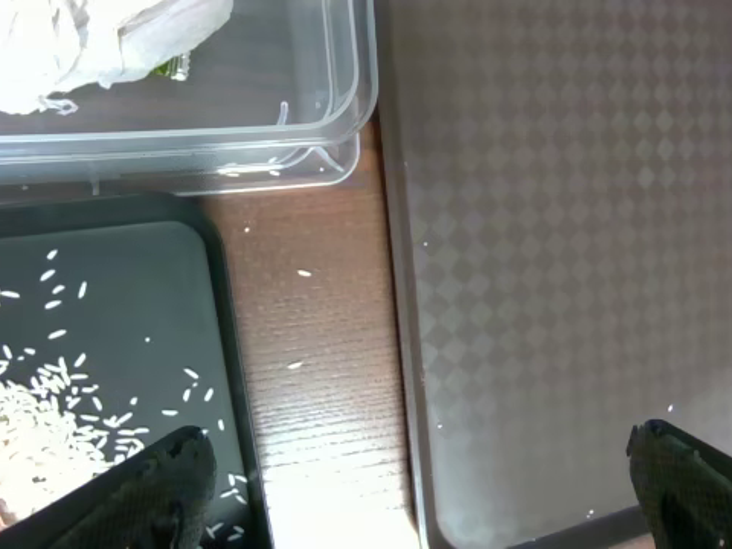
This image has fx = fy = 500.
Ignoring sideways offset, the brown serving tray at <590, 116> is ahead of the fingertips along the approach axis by 242 millimetres.
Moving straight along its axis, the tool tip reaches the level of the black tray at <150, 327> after 124 millimetres.
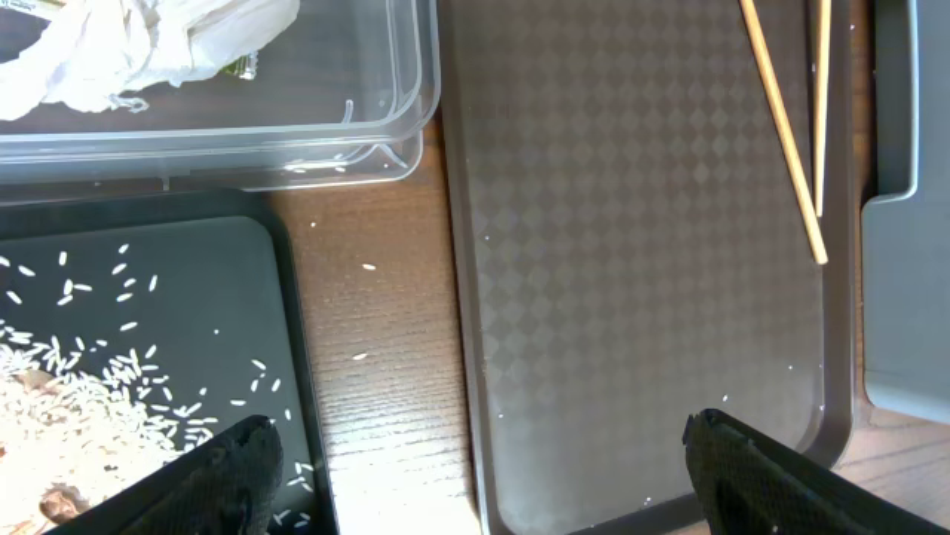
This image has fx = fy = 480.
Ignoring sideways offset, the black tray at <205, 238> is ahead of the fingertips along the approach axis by 137 millimetres.
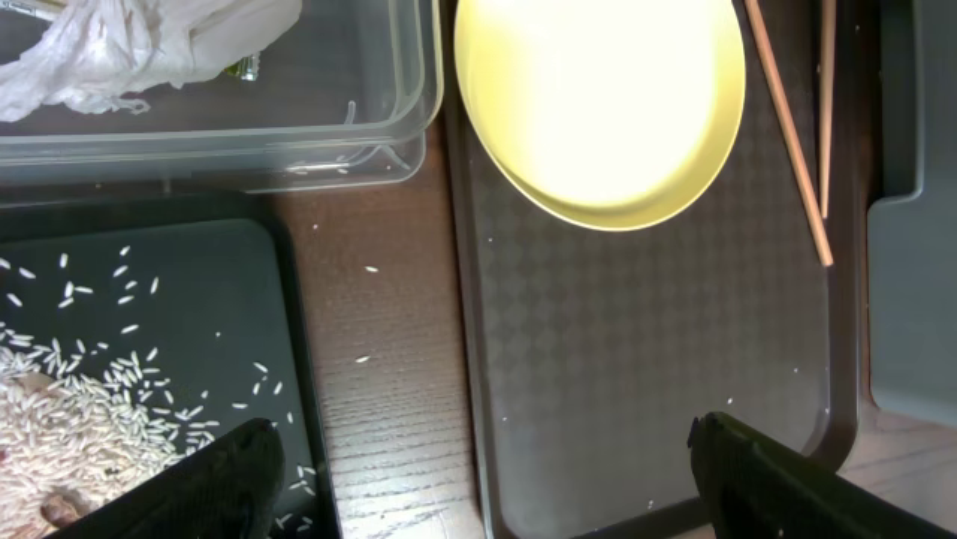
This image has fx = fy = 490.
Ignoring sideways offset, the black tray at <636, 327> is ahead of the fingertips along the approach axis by 190 millimetres.
